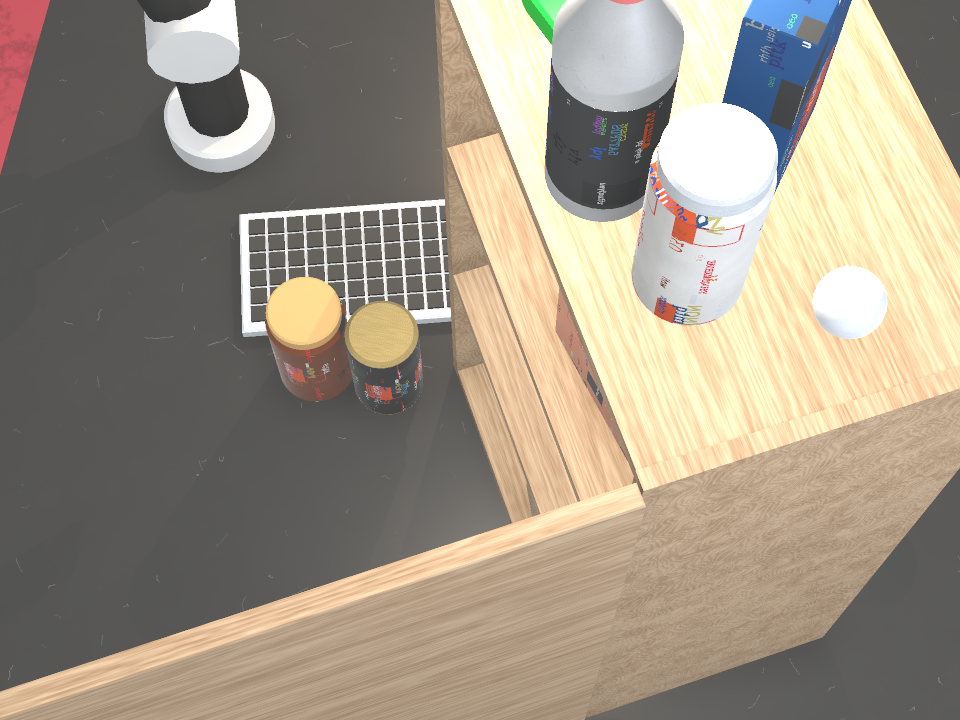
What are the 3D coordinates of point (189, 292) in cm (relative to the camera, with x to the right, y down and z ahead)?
(-28.6, -6.7, 159.0)

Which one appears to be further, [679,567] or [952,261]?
[679,567]

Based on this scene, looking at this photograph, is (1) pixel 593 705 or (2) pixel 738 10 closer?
(2) pixel 738 10

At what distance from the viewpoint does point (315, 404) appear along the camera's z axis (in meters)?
1.543

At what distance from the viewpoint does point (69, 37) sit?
170.9cm

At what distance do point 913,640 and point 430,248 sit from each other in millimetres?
585

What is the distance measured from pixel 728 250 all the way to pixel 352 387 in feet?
2.627

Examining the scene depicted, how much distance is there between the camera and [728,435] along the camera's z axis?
0.852 m

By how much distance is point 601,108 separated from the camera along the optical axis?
2.610ft

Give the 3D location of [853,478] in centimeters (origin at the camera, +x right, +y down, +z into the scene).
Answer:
(22.3, 7.1, 96.2)

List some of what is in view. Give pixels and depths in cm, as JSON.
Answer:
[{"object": "can", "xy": [384, 357], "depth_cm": 142.9}, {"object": "ball", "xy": [850, 302], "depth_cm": 84.1}]

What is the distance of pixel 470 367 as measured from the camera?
154.4 cm

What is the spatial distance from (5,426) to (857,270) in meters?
0.951

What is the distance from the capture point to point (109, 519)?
1499mm

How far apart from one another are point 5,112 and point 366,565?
1.583 meters

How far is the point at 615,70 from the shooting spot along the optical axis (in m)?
0.772

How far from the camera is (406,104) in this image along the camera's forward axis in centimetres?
167.4

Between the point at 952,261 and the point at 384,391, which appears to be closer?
the point at 952,261
